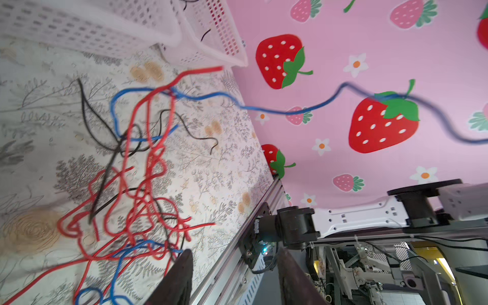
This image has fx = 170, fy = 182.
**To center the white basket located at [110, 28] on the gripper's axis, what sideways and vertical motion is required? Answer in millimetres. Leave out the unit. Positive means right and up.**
-125, 122

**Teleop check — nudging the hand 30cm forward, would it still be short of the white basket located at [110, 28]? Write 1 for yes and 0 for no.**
0

